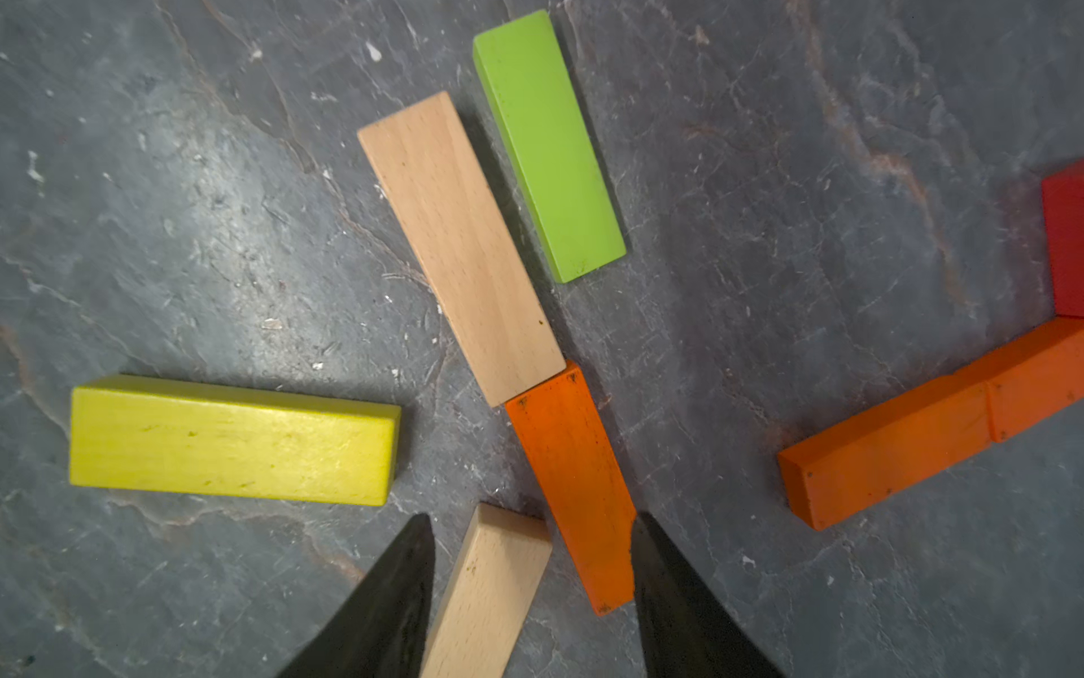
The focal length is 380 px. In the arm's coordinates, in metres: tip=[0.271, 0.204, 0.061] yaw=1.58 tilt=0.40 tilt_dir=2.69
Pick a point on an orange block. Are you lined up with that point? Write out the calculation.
Orange block: at (555, 415)
Spot straight below the gripper: (509, 448)
Gap right in the picture ≈ 0.015 m
Gap up in the picture ≈ 0.017 m
Picture right, in the arm's axes = (cos(yaw), sin(yaw)) = (cos(1.58), sin(1.58)) = (-0.009, 1.000)
Picture up, in the arm's axes = (-sin(yaw), cos(yaw)) = (-1.000, -0.009)
Move = gap right × picture right + gap up × picture up = 0.015 × (-0.009, 1.000) + 0.017 × (-1.000, -0.009) = (-0.017, 0.015) m
New position = tip + move = (0.271, 0.204) + (-0.017, 0.015) = (0.254, 0.219) m
Length of the move = √((-0.017)² + 0.015²) = 0.023 m
Lined up (within 0.02 m)? 0.023 ≥ 0.02, so no
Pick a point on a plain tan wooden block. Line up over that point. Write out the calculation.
Plain tan wooden block: at (419, 151)
Spot straight below the gripper: (509, 448)
Gap right in the picture ≈ -0.029 m
Gap up in the picture ≈ 0.098 m
Picture right, in the arm's axes = (cos(yaw), sin(yaw)) = (cos(1.58), sin(1.58)) = (-0.009, 1.000)
Picture up, in the arm's axes = (-sin(yaw), cos(yaw)) = (-1.000, -0.009)
Move = gap right × picture right + gap up × picture up = -0.029 × (-0.009, 1.000) + 0.098 × (-1.000, -0.009) = (-0.098, -0.030) m
New position = tip + move = (0.271, 0.204) + (-0.098, -0.030) = (0.173, 0.174) m
Length of the move = √((-0.098)² + (-0.030)²) = 0.102 m
Lined up to begin with (within 0.02 m)? 0.102 ≥ 0.02, so no
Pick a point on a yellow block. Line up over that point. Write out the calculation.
Yellow block: at (160, 434)
Spot straight below the gripper: (509, 448)
Gap right in the picture ≈ -0.109 m
Gap up in the picture ≈ 0.017 m
Picture right, in the arm's axes = (cos(yaw), sin(yaw)) = (cos(1.58), sin(1.58)) = (-0.009, 1.000)
Picture up, in the arm's axes = (-sin(yaw), cos(yaw)) = (-1.000, -0.009)
Move = gap right × picture right + gap up × picture up = -0.109 × (-0.009, 1.000) + 0.017 × (-1.000, -0.009) = (-0.016, -0.109) m
New position = tip + move = (0.271, 0.204) + (-0.016, -0.109) = (0.255, 0.095) m
Length of the move = √((-0.016)² + (-0.109)²) = 0.110 m
Lined up to begin with (within 0.02 m)? 0.110 ≥ 0.02, so no
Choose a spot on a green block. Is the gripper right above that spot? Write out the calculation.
Green block: at (517, 52)
Spot straight below the gripper: (509, 448)
Gap right in the picture ≈ 0.001 m
Gap up in the picture ≈ 0.128 m
Picture right, in the arm's axes = (cos(yaw), sin(yaw)) = (cos(1.58), sin(1.58)) = (-0.009, 1.000)
Picture up, in the arm's axes = (-sin(yaw), cos(yaw)) = (-1.000, -0.009)
Move = gap right × picture right + gap up × picture up = 0.001 × (-0.009, 1.000) + 0.128 × (-1.000, -0.009) = (-0.128, 0.000) m
New position = tip + move = (0.271, 0.204) + (-0.128, 0.000) = (0.143, 0.204) m
Length of the move = √((-0.128)² + 0.000²) = 0.128 m
Lined up (within 0.02 m)? 0.128 ≥ 0.02, so no
